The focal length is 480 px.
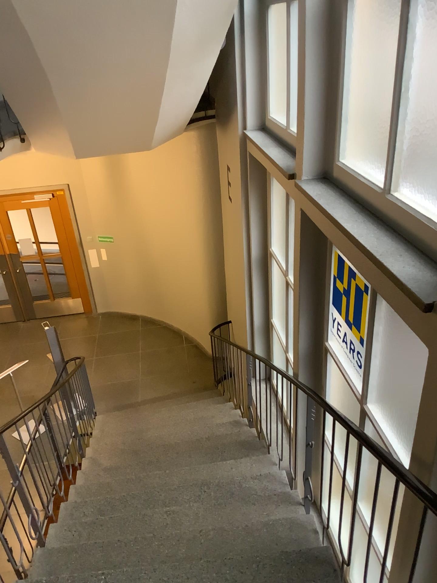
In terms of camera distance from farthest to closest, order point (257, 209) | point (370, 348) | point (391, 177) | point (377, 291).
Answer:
point (257, 209)
point (370, 348)
point (391, 177)
point (377, 291)

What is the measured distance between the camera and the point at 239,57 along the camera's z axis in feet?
13.9

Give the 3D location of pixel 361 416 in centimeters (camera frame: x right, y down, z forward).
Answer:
(85, 77, 283)

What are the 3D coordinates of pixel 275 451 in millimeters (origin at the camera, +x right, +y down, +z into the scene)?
(444, 1271, 3701)

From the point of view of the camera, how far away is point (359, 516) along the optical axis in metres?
2.25

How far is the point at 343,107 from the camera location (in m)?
2.58

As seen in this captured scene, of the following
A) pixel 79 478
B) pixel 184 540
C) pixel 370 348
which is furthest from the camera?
pixel 79 478

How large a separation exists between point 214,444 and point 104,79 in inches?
122

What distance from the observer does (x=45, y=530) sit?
9.88 feet

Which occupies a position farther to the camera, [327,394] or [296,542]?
[327,394]

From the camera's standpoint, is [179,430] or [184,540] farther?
[179,430]

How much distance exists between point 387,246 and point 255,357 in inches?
100

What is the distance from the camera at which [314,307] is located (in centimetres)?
331

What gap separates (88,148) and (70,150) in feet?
0.55

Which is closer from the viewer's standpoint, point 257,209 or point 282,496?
point 282,496

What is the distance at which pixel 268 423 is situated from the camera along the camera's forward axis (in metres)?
4.04

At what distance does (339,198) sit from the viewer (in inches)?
102

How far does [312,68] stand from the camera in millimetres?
2613

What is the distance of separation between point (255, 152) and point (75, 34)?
1958 millimetres

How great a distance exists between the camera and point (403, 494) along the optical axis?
1965 mm

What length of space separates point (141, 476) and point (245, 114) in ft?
10.6

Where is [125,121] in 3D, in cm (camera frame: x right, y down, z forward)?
(-75, -134, 393)

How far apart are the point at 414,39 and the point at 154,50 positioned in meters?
1.57
